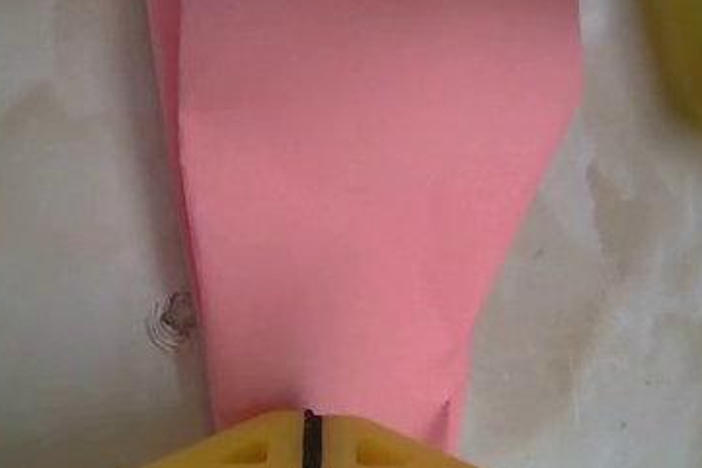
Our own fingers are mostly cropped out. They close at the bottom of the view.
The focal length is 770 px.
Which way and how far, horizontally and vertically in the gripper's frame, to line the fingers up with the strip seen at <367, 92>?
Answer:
The gripper should go 7 millimeters right and 37 millimeters up.
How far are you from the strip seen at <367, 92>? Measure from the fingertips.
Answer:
That's about 47 millimeters.
